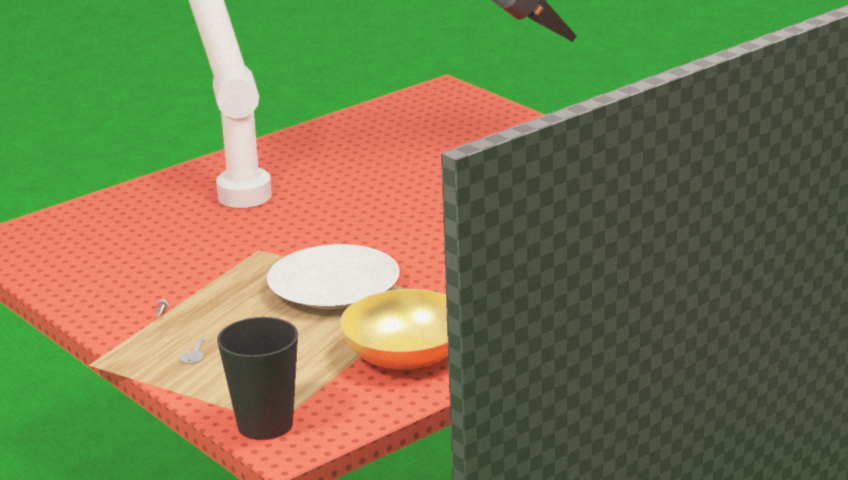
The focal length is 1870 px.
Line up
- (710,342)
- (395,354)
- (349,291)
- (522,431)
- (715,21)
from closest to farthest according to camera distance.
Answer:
(522,431) → (710,342) → (395,354) → (349,291) → (715,21)

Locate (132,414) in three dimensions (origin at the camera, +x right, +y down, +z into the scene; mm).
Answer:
(-518, 310, 3315)

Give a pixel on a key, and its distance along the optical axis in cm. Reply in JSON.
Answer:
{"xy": [193, 354], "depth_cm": 222.1}

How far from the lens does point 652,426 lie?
5.917ft

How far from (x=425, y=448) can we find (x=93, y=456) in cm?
56.9

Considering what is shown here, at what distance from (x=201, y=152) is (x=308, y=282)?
202.8 cm

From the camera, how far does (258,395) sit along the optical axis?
2.017 m

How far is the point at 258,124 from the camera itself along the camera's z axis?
4490mm

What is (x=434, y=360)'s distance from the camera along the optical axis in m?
2.145

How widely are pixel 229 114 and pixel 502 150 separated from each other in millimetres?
1036

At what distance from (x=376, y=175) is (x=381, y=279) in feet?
1.129

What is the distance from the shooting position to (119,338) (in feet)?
7.446

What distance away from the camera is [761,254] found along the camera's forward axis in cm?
182.5

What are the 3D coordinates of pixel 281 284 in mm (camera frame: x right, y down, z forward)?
(-179, 56, 2349)

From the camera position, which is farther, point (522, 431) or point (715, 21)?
point (715, 21)

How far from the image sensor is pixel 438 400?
2113mm

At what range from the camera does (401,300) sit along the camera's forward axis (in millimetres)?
2256

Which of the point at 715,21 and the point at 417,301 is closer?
the point at 417,301

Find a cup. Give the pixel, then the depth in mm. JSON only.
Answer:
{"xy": [260, 374], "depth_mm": 2002}
